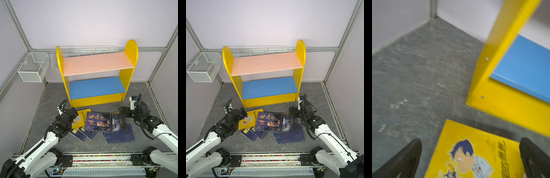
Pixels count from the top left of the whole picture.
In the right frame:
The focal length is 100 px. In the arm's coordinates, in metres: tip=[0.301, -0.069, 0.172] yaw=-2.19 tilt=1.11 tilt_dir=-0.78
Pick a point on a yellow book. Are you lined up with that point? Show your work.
Yellow book: pixel (455, 135)
Going straight down, the gripper lands at: (445, 155)
Gap right in the image ≈ 0.017 m
Gap up in the image ≈ 0.035 m
Image right, in the arm's axes = (cos(yaw), sin(yaw)) = (cos(-2.19), sin(-2.19)) = (-0.580, -0.814)
Image up, in the arm's axes = (-sin(yaw), cos(yaw)) = (0.814, -0.580)
Move = gap right · image right + gap up · image up = 0.017 · (-0.580, -0.814) + 0.035 · (0.814, -0.580) = (0.019, -0.034) m
Target = tip + move = (0.301, -0.069) + (0.019, -0.034) = (0.320, -0.103) m
Distance to move = √(0.019² + (-0.034)²) = 0.039 m
Lined up (within 0.02 m)? 0.039 ≥ 0.02, so no
